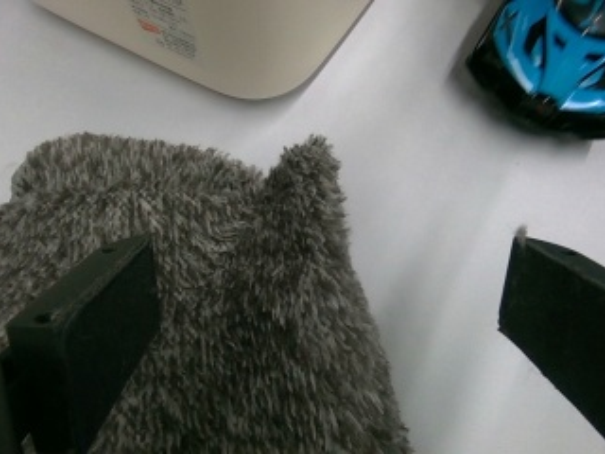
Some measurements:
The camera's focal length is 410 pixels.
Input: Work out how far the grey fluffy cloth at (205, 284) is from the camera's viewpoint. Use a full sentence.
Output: Relative to the camera, the grey fluffy cloth at (205, 284) sits at a depth of 12.4 centimetres.
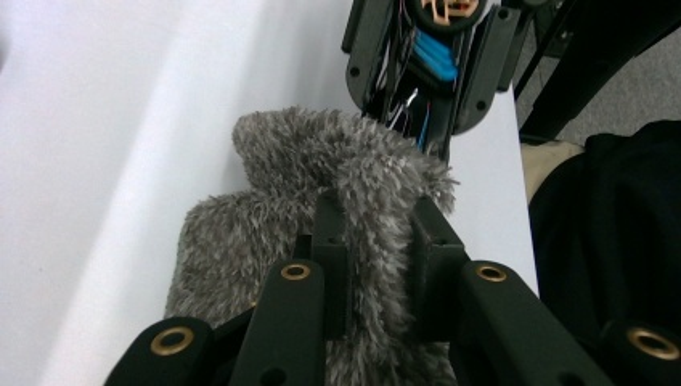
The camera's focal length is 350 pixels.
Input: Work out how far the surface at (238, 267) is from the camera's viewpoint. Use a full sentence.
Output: Relative to the camera, the surface at (238, 267) sits at a depth of 12.3 centimetres.
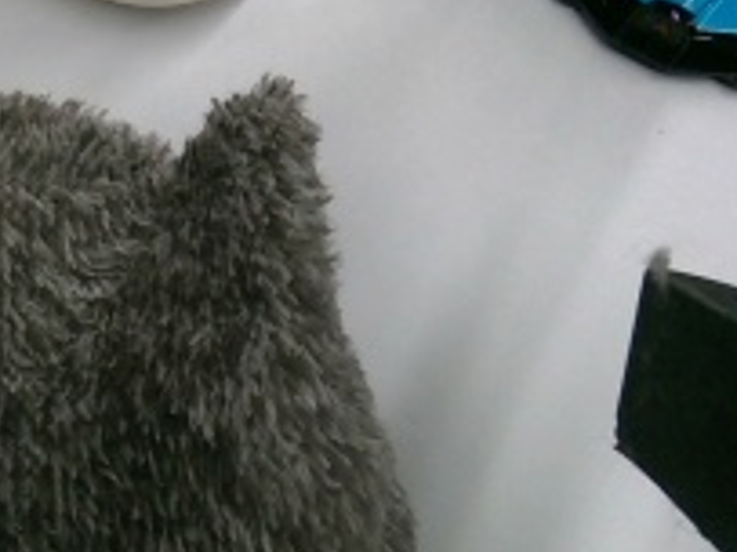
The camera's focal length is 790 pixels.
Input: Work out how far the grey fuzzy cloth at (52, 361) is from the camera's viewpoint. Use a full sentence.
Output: Relative to the camera, the grey fuzzy cloth at (52, 361) sits at a depth of 11.8 centimetres.
